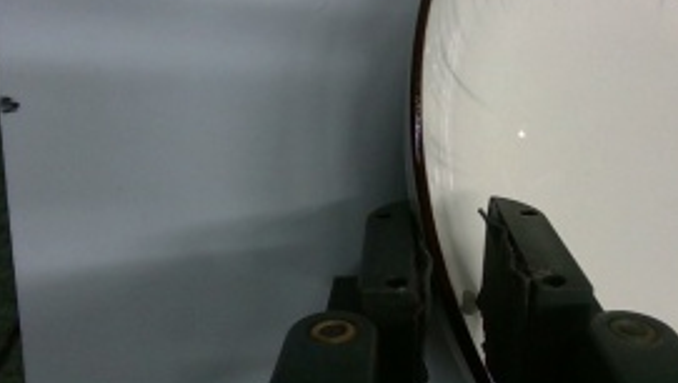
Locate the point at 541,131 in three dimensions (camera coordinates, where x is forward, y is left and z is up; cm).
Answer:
(14.3, -5.5, 1.6)

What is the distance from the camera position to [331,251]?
11.2 cm

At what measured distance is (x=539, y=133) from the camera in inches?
5.57

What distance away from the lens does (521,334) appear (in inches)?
2.73

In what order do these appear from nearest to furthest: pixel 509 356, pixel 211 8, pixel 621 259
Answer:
pixel 509 356 < pixel 211 8 < pixel 621 259

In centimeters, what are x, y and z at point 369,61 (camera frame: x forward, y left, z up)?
(12.8, -0.7, 3.0)

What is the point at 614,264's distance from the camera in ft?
0.452

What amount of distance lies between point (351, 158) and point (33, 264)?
0.061m

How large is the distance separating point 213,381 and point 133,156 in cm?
4.3

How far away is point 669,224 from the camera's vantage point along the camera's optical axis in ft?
0.501

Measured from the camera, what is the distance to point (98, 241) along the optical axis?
98mm

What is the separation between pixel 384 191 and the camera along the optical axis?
118 mm

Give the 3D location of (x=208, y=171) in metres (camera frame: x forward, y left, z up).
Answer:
(0.108, 0.024, 0.004)

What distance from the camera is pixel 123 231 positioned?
100 mm

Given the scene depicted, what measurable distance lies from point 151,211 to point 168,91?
2.4 centimetres

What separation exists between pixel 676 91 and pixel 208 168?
0.152m

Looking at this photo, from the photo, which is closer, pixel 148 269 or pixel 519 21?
pixel 148 269

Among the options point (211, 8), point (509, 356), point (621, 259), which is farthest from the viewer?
point (621, 259)

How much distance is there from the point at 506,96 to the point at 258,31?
6.4cm

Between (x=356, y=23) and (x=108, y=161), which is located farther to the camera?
(x=356, y=23)

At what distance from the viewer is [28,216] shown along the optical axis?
0.095 metres

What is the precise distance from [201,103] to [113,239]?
0.031 meters
